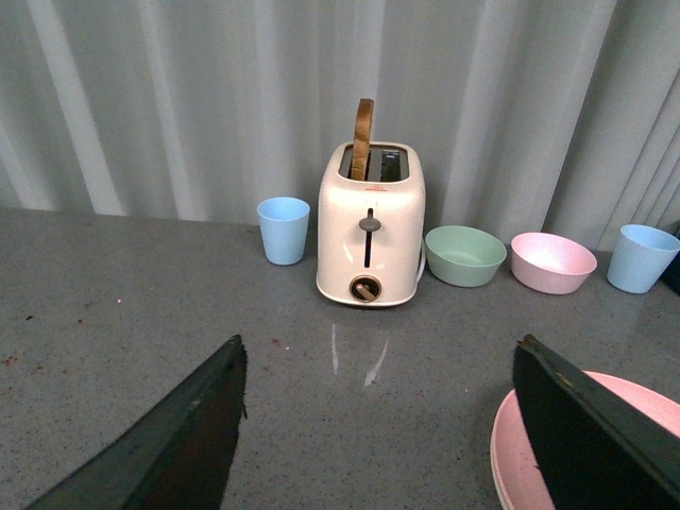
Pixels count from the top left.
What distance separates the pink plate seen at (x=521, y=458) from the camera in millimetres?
around 370mm
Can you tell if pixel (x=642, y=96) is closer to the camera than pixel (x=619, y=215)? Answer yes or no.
yes
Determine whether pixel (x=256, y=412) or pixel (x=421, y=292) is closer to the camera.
pixel (x=256, y=412)
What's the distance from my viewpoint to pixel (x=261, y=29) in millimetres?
around 575mm
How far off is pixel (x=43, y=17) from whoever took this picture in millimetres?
around 591mm
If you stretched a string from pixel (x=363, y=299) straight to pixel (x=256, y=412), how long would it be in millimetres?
around 188mm
